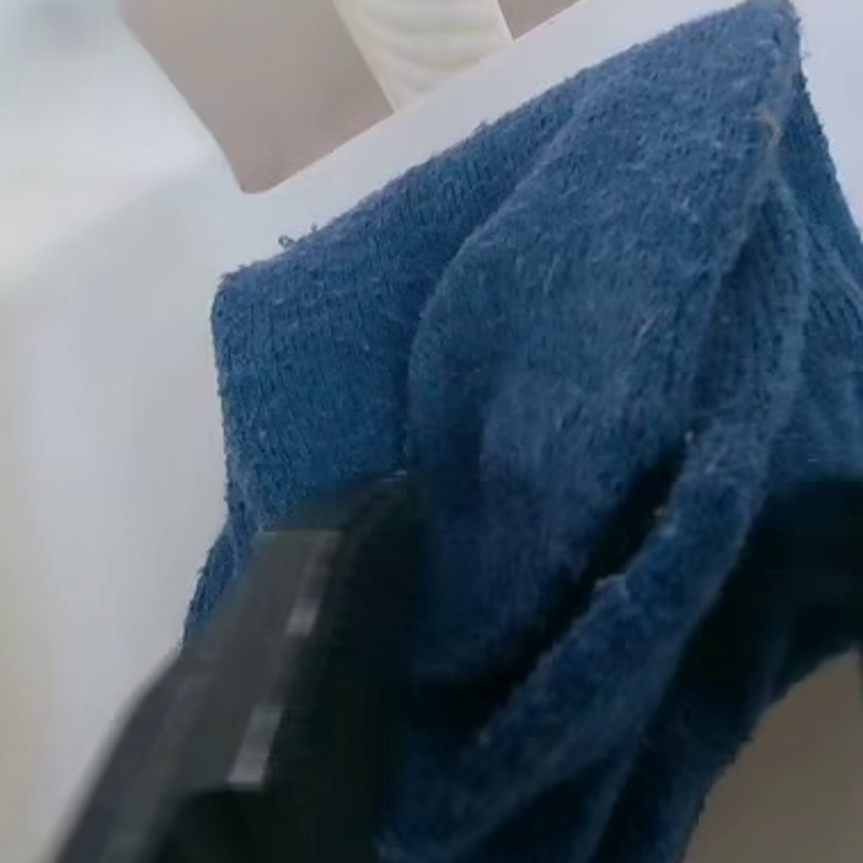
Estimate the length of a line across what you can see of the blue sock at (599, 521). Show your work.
Real size ≈ 8.0 cm
Endpoints: (411, 171), (729, 762)
Apparent size = √((729 - 411)² + (762 - 171)²) = 671 px
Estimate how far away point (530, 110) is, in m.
0.110
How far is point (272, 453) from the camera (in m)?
0.112
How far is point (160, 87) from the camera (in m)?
0.174
